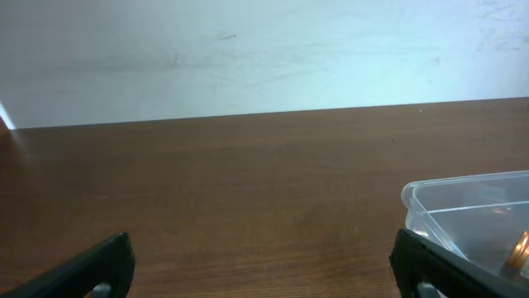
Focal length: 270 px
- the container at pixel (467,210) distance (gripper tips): 0.26 m
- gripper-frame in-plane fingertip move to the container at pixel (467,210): right by 0.20 m / down by 0.09 m
